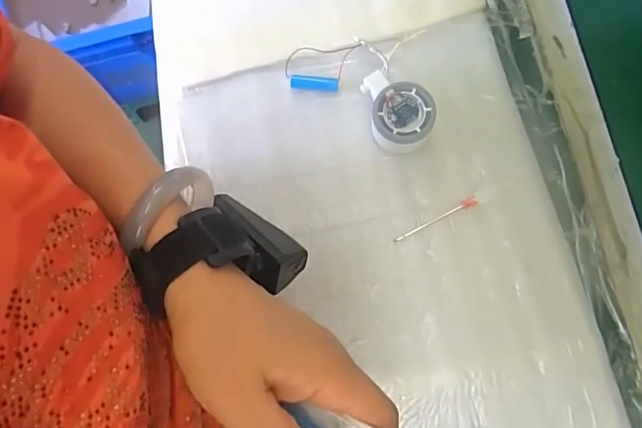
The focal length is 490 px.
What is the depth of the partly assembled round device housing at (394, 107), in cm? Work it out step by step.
Endpoints: (381, 70), (381, 148)
True size ≈ 7.6 cm
Size in the image = 148 − 70 = 78 px
Depth = focal length × true size / size in the image = 490 × 7.6 / 78 = 47.7 cm
